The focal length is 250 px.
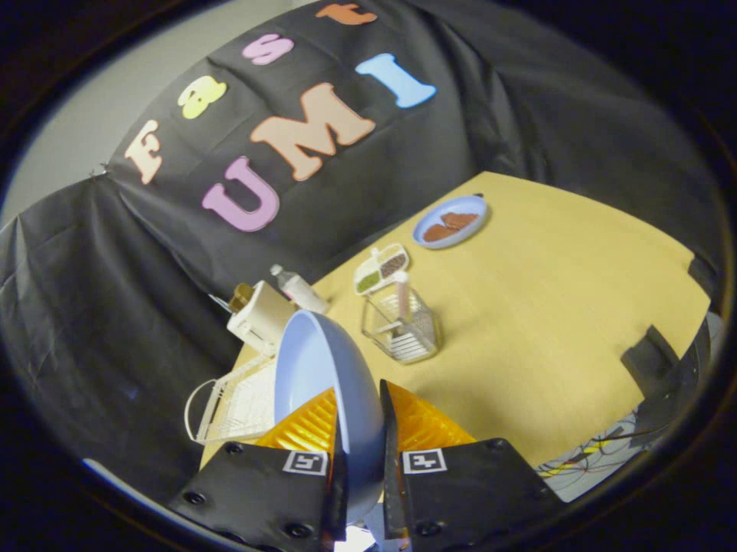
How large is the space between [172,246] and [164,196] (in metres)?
0.274

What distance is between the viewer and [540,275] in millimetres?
332

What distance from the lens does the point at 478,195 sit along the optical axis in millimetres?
633

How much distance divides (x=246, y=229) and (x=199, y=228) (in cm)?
23.2

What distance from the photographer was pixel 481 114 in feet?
2.021

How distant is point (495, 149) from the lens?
68.9cm

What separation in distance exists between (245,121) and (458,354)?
1036 millimetres

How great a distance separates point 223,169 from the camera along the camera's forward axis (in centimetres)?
77.2

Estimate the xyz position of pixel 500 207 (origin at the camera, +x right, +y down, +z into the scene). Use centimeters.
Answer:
(32.4, -19.8, 54.2)

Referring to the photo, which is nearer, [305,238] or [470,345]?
[470,345]

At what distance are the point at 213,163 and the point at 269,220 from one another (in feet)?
1.231

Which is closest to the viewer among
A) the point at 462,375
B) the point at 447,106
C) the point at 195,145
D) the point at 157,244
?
the point at 462,375

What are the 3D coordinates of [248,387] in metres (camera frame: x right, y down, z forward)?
(-0.340, 0.357, 0.584)

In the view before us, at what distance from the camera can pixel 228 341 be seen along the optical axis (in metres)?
0.978

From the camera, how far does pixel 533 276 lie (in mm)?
341

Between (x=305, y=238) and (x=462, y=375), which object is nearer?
(x=462, y=375)

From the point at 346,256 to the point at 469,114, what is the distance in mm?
779

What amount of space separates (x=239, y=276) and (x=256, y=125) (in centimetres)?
73.6

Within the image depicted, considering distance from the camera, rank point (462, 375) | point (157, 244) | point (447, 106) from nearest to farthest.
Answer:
point (462, 375), point (447, 106), point (157, 244)

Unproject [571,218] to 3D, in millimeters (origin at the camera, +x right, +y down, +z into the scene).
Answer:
(398, -137, 362)

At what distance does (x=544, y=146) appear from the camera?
63.7 cm

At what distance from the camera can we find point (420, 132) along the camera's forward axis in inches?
27.51
